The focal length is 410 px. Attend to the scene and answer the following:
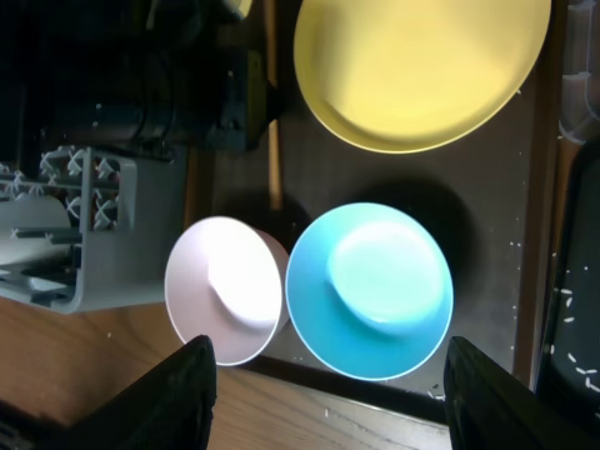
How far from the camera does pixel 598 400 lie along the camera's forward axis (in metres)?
0.24

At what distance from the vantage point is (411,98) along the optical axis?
30.1cm

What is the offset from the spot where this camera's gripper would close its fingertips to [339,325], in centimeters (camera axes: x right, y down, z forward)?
(2.5, 4.4, 22.0)

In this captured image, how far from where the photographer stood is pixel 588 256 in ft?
0.81

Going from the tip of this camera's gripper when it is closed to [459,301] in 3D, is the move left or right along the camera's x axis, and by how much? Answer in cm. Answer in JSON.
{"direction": "right", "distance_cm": 10.9}

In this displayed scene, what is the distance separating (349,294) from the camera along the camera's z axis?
324mm

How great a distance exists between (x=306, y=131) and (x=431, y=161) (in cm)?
11.0

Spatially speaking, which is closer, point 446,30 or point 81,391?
point 446,30

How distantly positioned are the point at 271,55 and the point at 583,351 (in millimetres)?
333

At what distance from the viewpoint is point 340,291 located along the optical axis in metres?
0.33

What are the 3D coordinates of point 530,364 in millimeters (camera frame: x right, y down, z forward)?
(155, 94, 262)

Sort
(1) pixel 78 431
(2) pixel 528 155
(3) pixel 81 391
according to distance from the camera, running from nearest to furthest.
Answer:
1. (1) pixel 78 431
2. (2) pixel 528 155
3. (3) pixel 81 391

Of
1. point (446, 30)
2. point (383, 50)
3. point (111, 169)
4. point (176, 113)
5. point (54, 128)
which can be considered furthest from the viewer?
point (111, 169)

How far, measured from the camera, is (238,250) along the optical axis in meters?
0.36

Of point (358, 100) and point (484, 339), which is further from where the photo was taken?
point (358, 100)

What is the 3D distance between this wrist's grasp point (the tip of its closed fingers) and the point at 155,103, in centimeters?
18.9

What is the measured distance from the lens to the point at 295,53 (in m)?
0.33

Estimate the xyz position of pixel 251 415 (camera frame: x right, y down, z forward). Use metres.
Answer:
(-0.044, 0.176, 0.378)

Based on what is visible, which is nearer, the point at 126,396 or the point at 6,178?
the point at 126,396

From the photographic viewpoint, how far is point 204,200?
1.320ft

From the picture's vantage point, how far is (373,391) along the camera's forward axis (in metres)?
0.32

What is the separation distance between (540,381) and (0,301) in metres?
0.65

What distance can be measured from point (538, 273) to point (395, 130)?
14.3cm

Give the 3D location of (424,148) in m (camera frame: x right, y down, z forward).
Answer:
(0.088, -0.054, 0.281)

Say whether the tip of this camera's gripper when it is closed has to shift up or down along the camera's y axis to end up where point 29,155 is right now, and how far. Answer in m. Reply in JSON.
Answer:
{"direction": "up", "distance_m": 0.065}

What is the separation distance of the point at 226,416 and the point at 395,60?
1.155ft

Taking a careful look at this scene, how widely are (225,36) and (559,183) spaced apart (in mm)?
315
